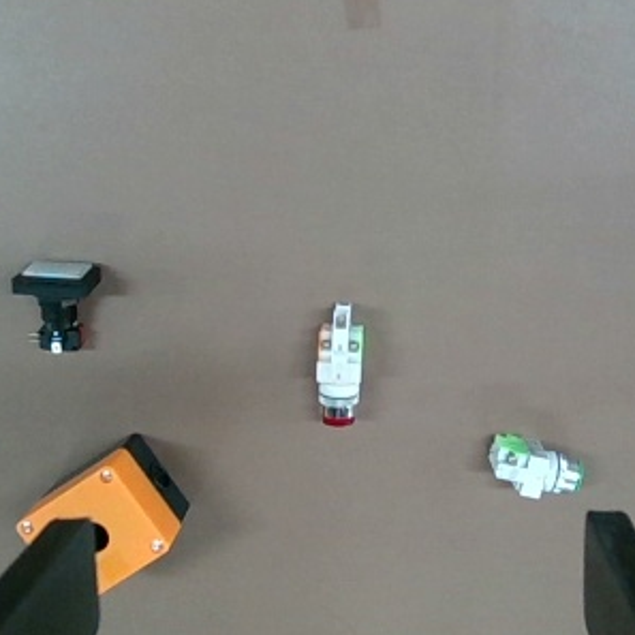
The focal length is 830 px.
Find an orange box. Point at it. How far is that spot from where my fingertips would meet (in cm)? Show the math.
Where the fingertips would meet: pixel (346, 534), depth ≈ 16.4 cm
Orange box: pixel (122, 490), depth ≈ 54.2 cm
Ahead = object depth − fingertip depth = 54.2 − 16.4 = 37.8 cm
Right of the fingertips ≈ -17.0 cm
Down from the fingertips ≈ 11.5 cm
Straight-line distance = √(ahead² + right² + down²) = √(37.8² + (-17.0)² + 11.5²) = 43.0 cm
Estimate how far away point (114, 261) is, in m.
0.588
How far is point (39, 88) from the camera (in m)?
0.572
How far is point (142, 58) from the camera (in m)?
0.571
